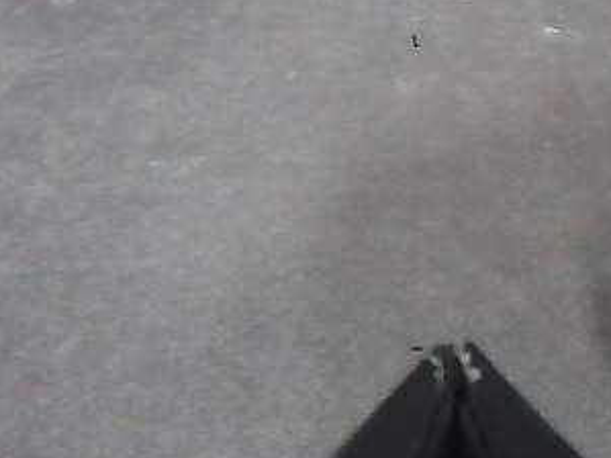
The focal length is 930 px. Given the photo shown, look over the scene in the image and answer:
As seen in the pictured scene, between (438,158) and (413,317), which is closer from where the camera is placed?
(413,317)

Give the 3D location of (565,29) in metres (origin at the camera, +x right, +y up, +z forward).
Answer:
(0.145, 0.112, 0.503)

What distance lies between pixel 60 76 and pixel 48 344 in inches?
8.18

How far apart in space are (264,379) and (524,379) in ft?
0.271

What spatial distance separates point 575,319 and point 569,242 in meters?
0.044

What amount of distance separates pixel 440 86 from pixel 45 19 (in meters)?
0.241

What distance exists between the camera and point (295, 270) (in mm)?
346

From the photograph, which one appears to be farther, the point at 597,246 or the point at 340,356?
the point at 597,246

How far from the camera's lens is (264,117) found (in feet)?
1.459

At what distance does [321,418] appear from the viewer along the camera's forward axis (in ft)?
0.943

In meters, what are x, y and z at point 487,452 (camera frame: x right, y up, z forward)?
(0.019, -0.024, 0.097)

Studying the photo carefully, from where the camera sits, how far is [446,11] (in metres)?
0.536

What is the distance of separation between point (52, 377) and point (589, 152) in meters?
0.233

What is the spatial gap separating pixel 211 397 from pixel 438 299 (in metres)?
0.084

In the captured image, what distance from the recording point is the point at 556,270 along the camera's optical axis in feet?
1.089

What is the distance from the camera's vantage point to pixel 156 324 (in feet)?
1.082

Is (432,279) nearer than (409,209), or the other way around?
(432,279)

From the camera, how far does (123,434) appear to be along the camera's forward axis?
0.954 feet

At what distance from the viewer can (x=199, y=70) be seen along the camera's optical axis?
49.2 cm

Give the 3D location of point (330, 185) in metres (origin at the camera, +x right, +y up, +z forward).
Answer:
(0.010, 0.018, 0.393)

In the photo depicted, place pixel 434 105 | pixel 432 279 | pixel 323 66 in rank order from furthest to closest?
1. pixel 323 66
2. pixel 434 105
3. pixel 432 279

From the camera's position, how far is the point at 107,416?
0.298m

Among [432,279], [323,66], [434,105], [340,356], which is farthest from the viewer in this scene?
[323,66]
